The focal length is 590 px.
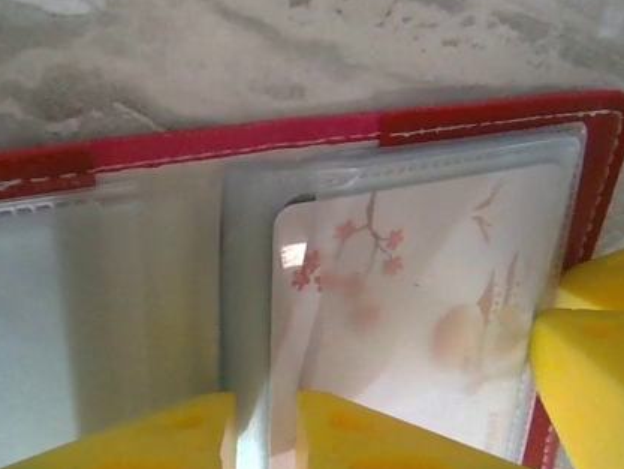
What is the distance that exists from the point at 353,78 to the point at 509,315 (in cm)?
5.5

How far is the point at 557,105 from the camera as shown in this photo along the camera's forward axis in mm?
108

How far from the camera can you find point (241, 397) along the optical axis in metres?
0.091

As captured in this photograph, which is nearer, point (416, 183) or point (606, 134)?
point (416, 183)

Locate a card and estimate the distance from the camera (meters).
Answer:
[428,277], 0.098 meters

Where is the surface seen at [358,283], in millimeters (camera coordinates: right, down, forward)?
(7, 7, 91)

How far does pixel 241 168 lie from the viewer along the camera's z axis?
8.0 centimetres

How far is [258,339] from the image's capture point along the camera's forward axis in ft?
0.285

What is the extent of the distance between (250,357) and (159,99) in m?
0.040

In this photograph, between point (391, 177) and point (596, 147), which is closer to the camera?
point (391, 177)

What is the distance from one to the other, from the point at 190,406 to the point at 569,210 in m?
0.077

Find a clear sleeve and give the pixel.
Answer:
[252,292]

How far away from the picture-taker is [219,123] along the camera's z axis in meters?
0.079

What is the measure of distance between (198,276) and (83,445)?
2.6cm

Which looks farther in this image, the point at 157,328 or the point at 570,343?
the point at 570,343

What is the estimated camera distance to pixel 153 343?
8.3 centimetres

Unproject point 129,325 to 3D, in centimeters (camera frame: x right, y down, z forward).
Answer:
(-2.5, 1.3, 8.0)

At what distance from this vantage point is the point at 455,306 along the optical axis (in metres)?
0.104

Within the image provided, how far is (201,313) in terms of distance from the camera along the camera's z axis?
8.5 centimetres
